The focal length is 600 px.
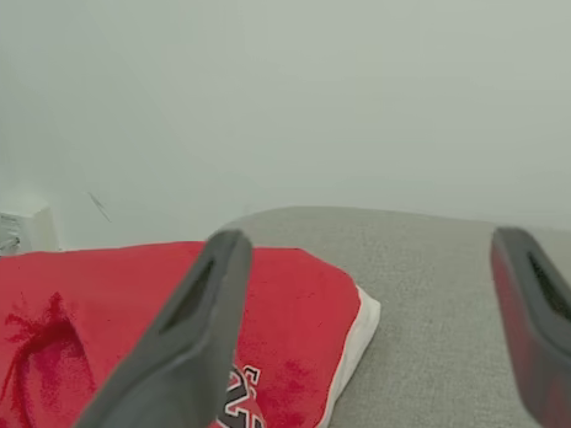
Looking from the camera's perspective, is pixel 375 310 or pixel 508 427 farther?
pixel 375 310

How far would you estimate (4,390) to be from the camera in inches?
9.63

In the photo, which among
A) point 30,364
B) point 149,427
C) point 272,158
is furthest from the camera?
point 272,158

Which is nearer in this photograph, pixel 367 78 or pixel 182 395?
pixel 182 395

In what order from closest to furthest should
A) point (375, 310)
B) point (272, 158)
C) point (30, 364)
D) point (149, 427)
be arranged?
1. point (149, 427)
2. point (30, 364)
3. point (375, 310)
4. point (272, 158)

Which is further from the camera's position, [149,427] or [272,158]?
[272,158]

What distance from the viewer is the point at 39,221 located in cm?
107.0

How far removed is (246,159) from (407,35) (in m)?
0.29

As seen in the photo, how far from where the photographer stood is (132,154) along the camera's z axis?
3.126 feet

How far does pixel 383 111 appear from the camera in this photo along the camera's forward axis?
761 millimetres

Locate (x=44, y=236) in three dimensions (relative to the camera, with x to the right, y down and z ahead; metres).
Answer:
(-0.399, 0.038, 1.074)

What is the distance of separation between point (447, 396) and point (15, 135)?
3.018ft

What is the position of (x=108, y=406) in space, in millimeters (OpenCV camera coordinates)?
(-20, 23, 74)

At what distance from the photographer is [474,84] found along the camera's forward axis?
69.9 centimetres

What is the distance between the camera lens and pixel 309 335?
0.31 m

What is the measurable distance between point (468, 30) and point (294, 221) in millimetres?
330

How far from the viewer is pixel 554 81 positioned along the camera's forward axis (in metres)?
0.66

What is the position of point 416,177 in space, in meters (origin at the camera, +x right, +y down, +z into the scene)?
(0.176, -0.048, 0.781)

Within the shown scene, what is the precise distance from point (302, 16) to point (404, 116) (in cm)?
17.9

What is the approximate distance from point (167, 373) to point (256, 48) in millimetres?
757

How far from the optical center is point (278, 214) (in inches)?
22.41

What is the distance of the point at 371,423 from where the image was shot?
0.30 metres

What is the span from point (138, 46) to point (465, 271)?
62.2cm
